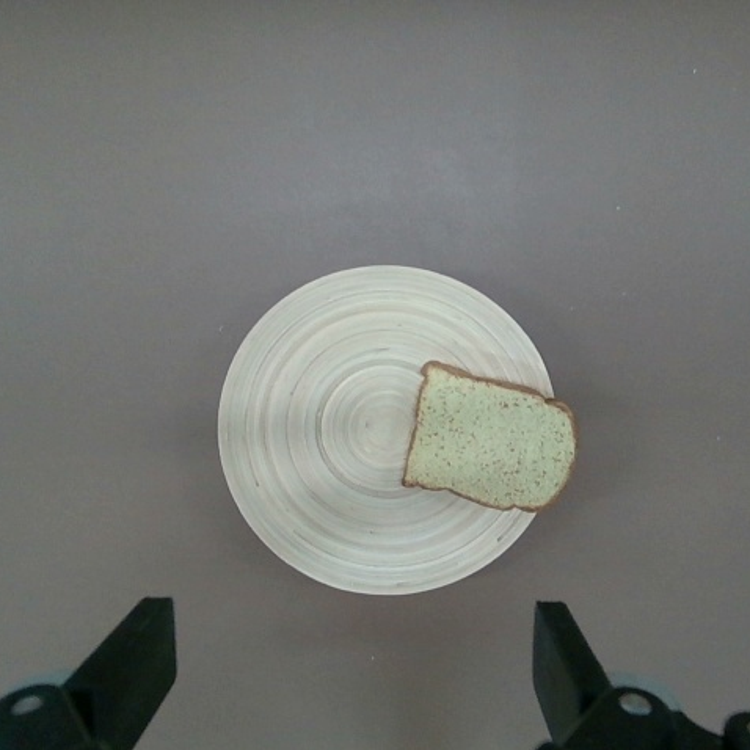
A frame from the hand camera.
1. From what you can see, is the bread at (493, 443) narrow enough to fit between fingers opened to 8.9 centimetres? Answer yes or no.
No.
2. In this image, would the bread be right or left of the plate at (322, 380)?
right
